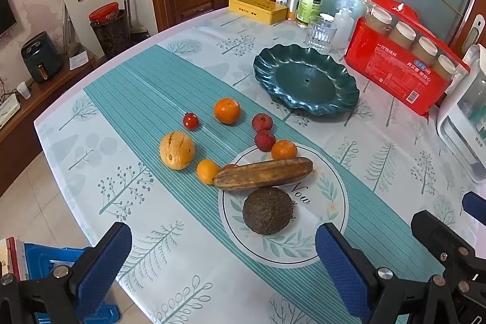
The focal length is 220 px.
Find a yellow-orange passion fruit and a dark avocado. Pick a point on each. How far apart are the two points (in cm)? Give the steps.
Yellow-orange passion fruit: at (177, 150), depth ≈ 30.5 cm
Dark avocado: at (269, 211), depth ≈ 24.9 cm
Gap across the image ≈ 13.6 cm
Depth gap = 30.5 - 24.9 = 5.6 cm
Distance = √(gap across the image² + depth gap²) = √(13.6² + 5.6²) = 14.7 cm
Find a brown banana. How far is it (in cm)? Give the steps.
Pixel: (263, 174)
Edge pixels: (212, 180), (313, 168)
Size in pixels = √((313 - 212)² + (180 - 168)²) = 102 px
Real size ≈ 13.9 cm
Depth = focal length · real size / size in pixels = 220 · 13.9 / 102 = 30.0 cm
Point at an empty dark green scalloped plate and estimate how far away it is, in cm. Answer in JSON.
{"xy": [308, 84], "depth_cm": 43.7}
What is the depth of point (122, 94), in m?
0.431
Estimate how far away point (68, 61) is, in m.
1.158
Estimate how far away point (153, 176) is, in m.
0.336
